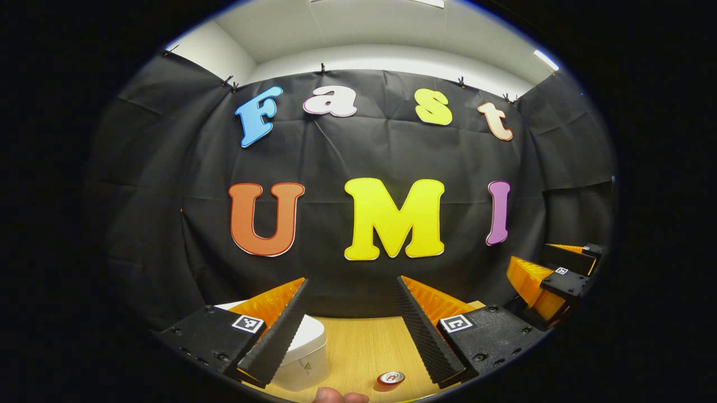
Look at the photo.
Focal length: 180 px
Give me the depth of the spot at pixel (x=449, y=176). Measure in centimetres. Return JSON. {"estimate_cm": 59}
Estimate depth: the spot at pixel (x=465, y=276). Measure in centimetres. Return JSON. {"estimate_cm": 56}
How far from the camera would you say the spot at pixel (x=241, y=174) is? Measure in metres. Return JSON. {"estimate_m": 0.57}
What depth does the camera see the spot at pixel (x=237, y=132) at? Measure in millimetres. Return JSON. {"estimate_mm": 590}
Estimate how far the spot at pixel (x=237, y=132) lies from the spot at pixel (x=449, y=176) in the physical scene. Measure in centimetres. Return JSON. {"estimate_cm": 90}
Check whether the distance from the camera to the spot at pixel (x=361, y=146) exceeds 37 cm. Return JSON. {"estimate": true}
